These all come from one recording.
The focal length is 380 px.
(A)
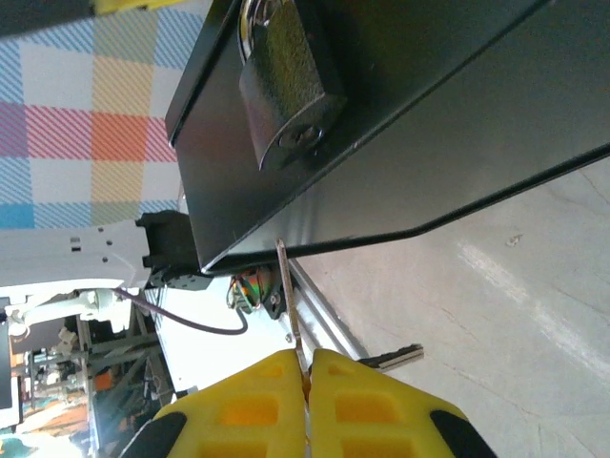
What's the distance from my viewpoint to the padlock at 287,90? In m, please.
approximately 0.088 metres
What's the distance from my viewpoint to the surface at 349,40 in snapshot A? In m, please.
approximately 0.085 metres
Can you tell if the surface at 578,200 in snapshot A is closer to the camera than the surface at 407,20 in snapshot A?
no
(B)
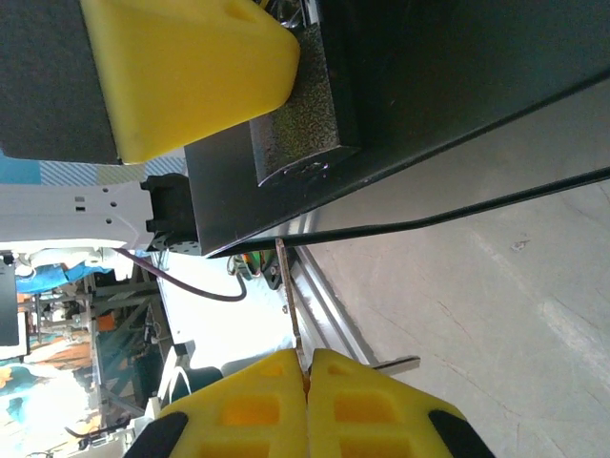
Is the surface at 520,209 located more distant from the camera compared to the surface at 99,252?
no
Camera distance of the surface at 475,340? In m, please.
approximately 0.253 metres
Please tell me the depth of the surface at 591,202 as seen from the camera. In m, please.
approximately 0.194 metres
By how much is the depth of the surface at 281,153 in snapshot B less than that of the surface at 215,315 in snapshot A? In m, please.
0.565 metres
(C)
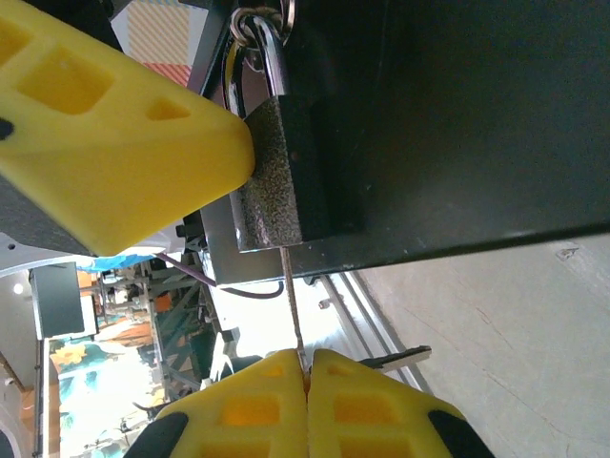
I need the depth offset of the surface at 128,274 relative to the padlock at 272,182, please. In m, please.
approximately 3.594 metres
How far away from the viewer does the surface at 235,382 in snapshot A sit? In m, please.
approximately 0.074 metres
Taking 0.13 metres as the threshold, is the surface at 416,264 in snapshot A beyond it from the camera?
yes
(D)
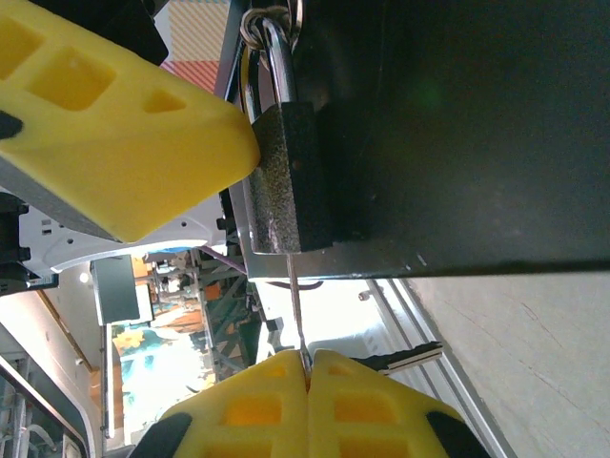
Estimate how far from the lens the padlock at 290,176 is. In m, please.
approximately 0.068 metres
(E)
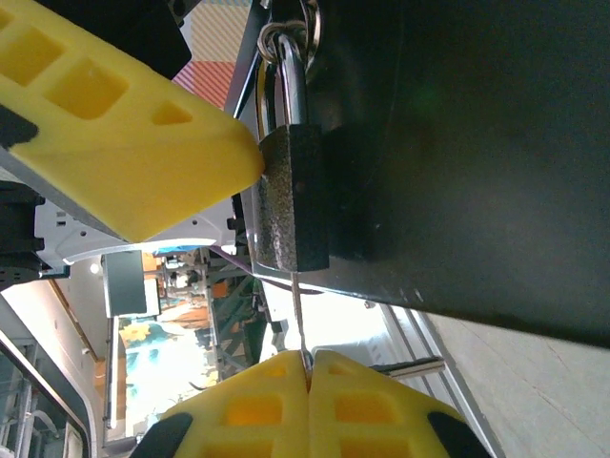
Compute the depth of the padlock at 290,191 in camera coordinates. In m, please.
approximately 0.080 metres
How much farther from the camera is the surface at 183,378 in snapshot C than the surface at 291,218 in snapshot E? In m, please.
3.265 metres
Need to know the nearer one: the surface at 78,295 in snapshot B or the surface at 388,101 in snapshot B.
the surface at 388,101 in snapshot B
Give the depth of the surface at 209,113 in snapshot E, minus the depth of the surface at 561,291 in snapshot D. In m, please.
-0.151 metres
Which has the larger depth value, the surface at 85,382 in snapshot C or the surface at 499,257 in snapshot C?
the surface at 85,382 in snapshot C
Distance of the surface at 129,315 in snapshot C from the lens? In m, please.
approximately 3.394 metres
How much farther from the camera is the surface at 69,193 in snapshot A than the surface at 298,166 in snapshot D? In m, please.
0.588 metres
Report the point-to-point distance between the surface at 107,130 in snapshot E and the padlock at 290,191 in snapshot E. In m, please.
approximately 0.036 metres
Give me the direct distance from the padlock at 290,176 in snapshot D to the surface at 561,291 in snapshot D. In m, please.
approximately 0.219 metres
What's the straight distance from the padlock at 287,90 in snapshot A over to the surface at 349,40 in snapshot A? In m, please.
approximately 0.018 metres
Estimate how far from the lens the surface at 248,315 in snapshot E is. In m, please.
approximately 3.806 metres
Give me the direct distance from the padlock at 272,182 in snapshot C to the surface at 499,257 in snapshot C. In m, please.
approximately 0.214 metres
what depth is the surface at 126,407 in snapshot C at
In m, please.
approximately 3.282 metres
